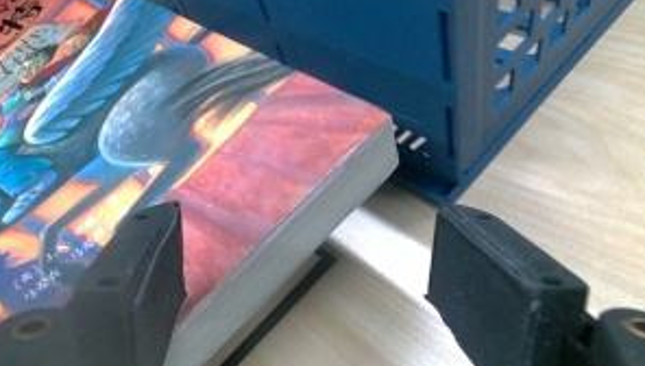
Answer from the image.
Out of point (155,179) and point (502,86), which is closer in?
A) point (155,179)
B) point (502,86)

A

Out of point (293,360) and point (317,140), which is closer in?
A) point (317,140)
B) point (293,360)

A

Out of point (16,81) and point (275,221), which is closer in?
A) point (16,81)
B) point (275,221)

B

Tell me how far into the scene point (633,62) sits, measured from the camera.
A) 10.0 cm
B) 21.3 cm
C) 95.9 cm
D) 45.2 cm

B

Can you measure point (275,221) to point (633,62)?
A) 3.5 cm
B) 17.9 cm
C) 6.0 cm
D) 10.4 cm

B

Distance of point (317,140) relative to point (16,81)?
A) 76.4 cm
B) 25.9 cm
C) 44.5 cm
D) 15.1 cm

D

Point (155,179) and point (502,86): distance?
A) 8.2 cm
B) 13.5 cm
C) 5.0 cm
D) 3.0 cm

B

